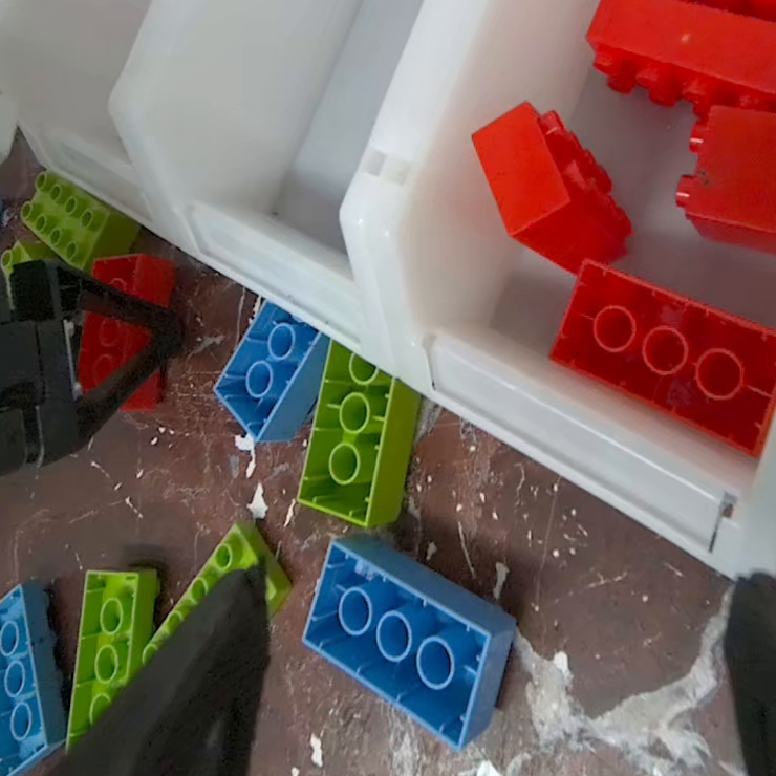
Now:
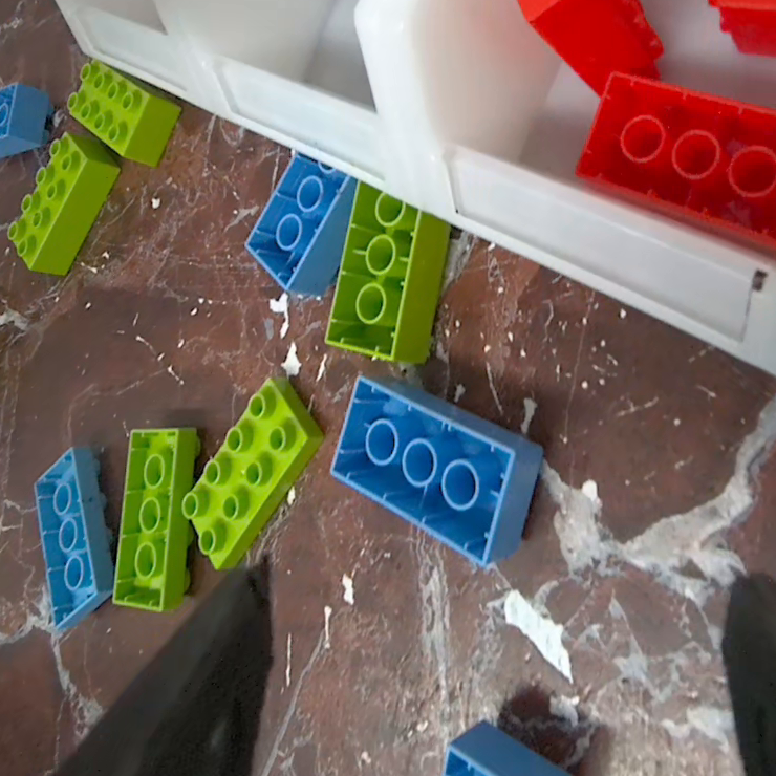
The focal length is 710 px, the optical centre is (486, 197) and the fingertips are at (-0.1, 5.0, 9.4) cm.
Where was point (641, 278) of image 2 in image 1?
[615, 477]
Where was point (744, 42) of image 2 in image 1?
[708, 233]
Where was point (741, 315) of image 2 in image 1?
[712, 526]
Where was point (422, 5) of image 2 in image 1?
[408, 212]
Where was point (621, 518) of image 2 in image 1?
[591, 693]
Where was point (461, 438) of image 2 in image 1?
[437, 614]
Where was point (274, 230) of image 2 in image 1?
[244, 374]
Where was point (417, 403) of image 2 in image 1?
[393, 574]
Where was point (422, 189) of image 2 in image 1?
[399, 364]
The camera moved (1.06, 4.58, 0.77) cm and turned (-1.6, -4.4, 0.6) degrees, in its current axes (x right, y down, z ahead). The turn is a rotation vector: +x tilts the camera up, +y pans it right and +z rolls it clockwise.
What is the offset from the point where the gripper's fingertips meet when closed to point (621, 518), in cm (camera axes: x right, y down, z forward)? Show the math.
In image 1: (591, 693)
Lens distortion: small, but non-square pixels can throw off triangulation
Estimated depth ≈ 20.7 cm
Right of the camera ≈ 3.9 cm
Down from the camera ≈ 8.8 cm
From the fingertips = (right, down, depth) - fingertips = (3.9, 8.8, 20.7) - (-0.1, 5.0, 9.4) = (4.0, 3.8, 11.3) cm
Is that point where the fingertips would close? no
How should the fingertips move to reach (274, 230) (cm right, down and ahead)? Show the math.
In image 1: (244, 374)
Lens distortion: small, but non-square pixels can throw off triangulation
Estimated depth ≈ 28.3 cm
Right of the camera = (x - centre x) * depth / focal length = (274 - 486) * 28.3 / 710 = -8.5 cm
Down from the camera = (y - centre y) * depth / focal length = (230 - 197) * 28.3 / 710 = 1.3 cm
From the fingertips = (right, down, depth) - fingertips = (-8.5, 1.3, 28.3) - (-0.1, 5.0, 9.4) = (-8.4, -3.7, 18.9) cm
Is that point where the fingertips would close? no
